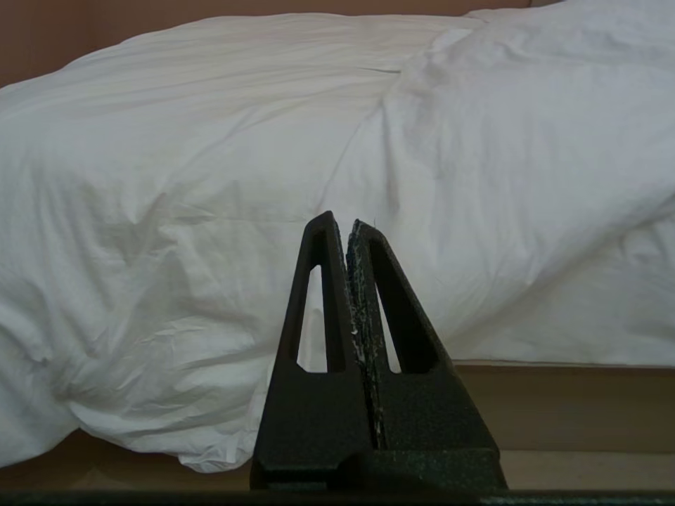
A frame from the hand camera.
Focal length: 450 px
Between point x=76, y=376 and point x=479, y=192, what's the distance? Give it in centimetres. About 51.6 cm.
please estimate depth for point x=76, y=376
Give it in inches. Roughly 21.0 in.
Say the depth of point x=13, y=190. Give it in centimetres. Approximately 51.2 cm.
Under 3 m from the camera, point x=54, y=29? yes
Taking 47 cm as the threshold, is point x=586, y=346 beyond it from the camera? yes
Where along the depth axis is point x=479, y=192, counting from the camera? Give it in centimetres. That's 49.0 cm.
